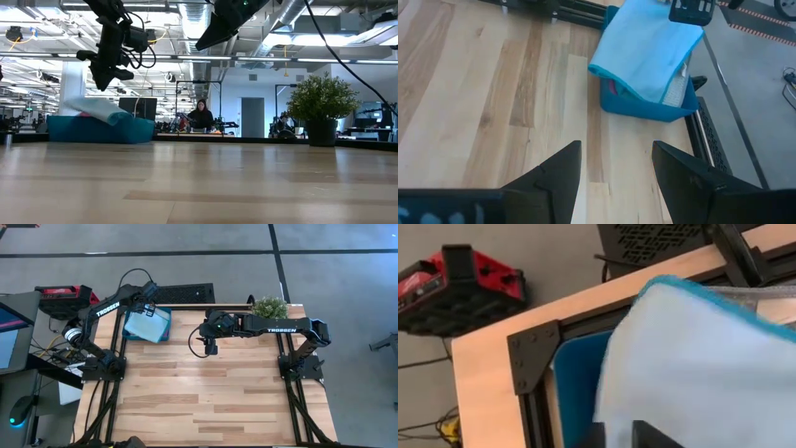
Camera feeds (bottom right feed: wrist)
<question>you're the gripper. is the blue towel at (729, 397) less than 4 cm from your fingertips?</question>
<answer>no</answer>
